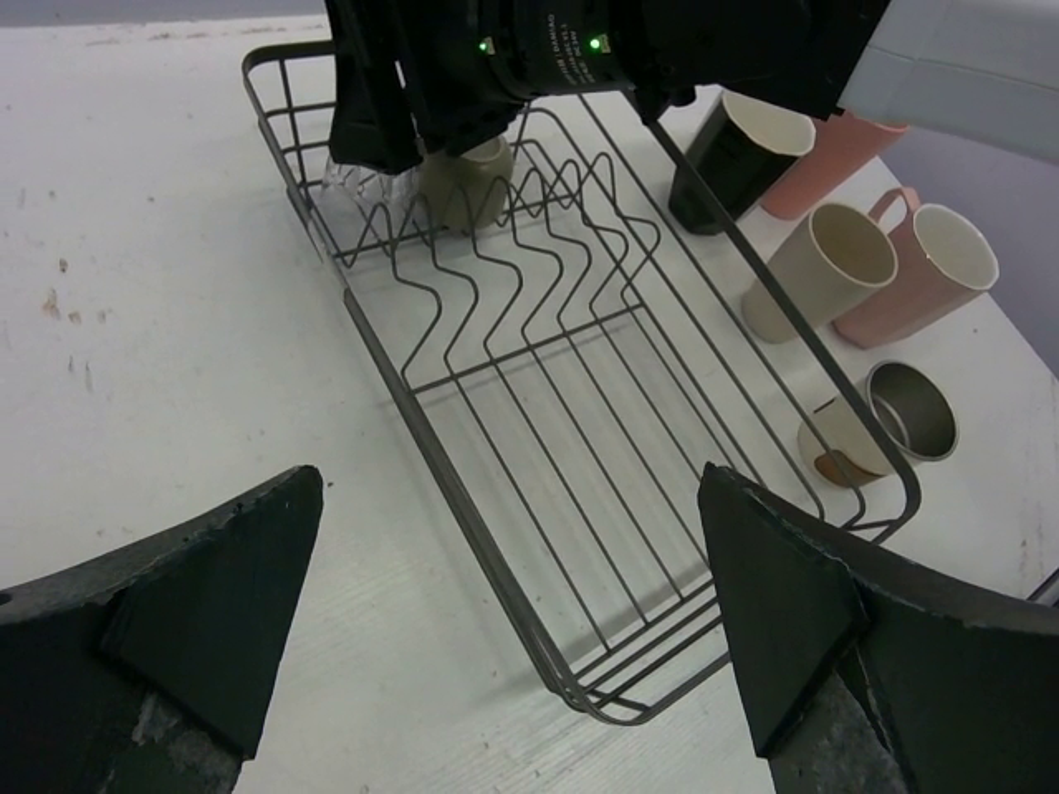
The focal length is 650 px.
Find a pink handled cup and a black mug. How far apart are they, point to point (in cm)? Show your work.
Pink handled cup: at (947, 260), depth ~ 52.8 cm
Black mug: at (745, 148), depth ~ 48.6 cm
Difference across the image ~ 19.6 cm
Depth difference = 52.8 - 48.6 = 4.2 cm
Straight-line distance = sqrt(difference across the image**2 + depth difference**2) = sqrt(19.6**2 + 4.2**2) = 20.0 cm
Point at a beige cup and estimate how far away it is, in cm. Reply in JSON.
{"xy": [824, 285], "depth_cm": 47.0}
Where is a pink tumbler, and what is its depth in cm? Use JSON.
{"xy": [848, 139], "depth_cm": 53.5}
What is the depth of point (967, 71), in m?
0.21
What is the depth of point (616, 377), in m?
0.48
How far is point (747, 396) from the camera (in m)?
0.49
